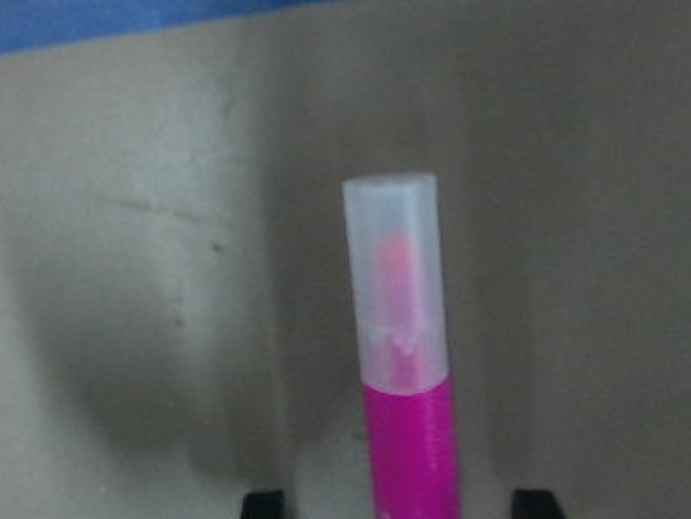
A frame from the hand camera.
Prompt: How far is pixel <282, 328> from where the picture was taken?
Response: ~6.2 inches

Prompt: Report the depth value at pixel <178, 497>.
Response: ~6.5 inches

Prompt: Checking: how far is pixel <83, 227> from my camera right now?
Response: ~6.1 inches

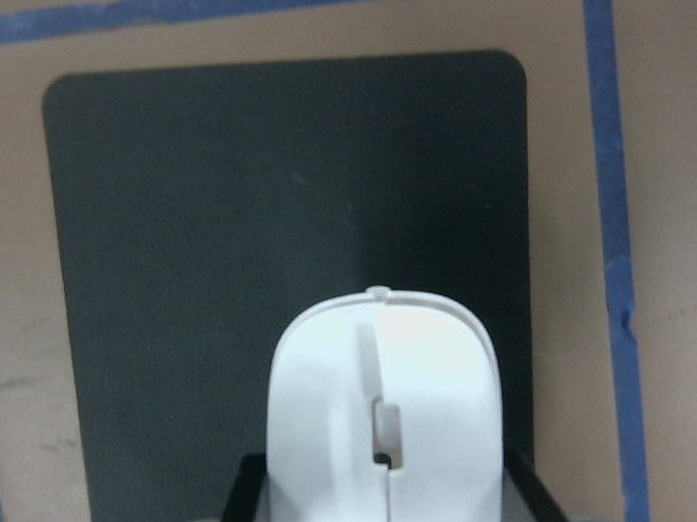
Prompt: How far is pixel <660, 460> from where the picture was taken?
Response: ~8.6 inches

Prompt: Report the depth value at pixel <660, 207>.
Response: ~8.2 inches

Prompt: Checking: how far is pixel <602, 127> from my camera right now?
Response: ~8.1 inches

